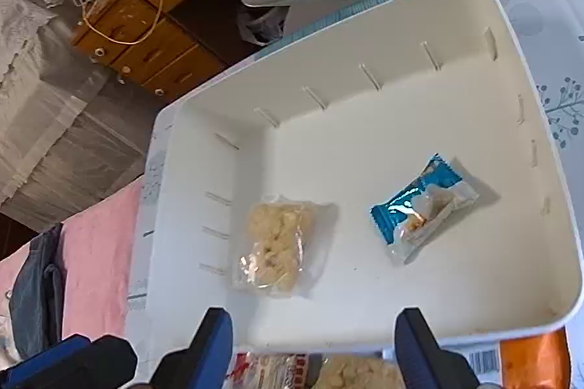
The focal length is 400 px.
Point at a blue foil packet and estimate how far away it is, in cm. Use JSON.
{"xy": [417, 209], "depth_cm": 27.5}
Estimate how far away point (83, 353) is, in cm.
11.7
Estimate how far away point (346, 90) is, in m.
0.37
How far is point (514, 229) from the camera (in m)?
0.25
